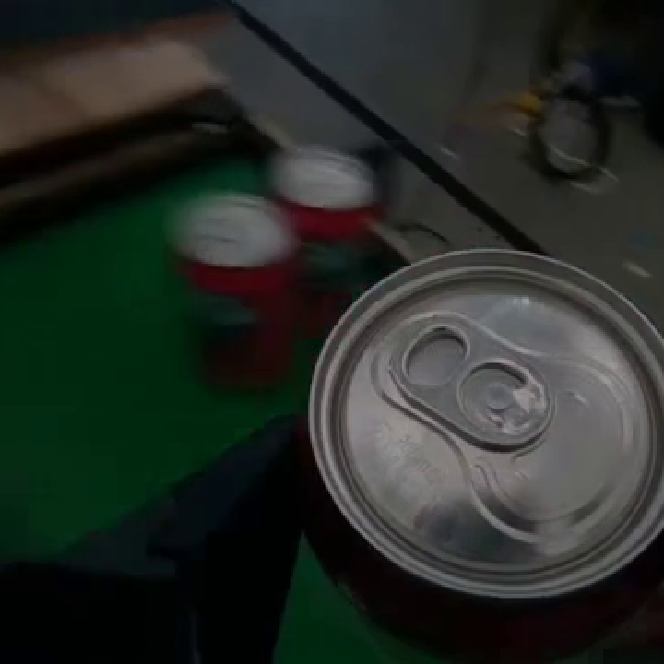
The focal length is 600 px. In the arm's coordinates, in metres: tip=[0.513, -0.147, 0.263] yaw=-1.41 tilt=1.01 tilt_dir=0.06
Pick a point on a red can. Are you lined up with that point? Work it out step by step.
Red can: pixel (495, 415)
Spot straight below the gripper: (473, 436)
Error right in the picture ≈ -0.003 m
Error up in the picture ≈ -0.009 m (as if seen from straight overhead; perspective puts the point's pixel above the landing spot)
Picture right, in the arm's axes = (cos(yaw), sin(yaw)) = (cos(-1.41), sin(-1.41)) = (0.160, -0.987)
Picture up, in the arm's axes = (-sin(yaw), cos(yaw)) = (0.987, 0.160)
Move = error right × picture right + error up × picture up = -0.003 × (0.160, -0.987) + (-0.009) × (0.987, 0.160) = (-0.009, 0.002) m
New position = tip + move = (0.513, -0.147) + (-0.009, 0.002) = (0.504, -0.145) m
Length of the move = √((-0.009)² + 0.002²) = 0.009 m
Lined up (within 0.02 m)? 0.009 < 0.02, so yes
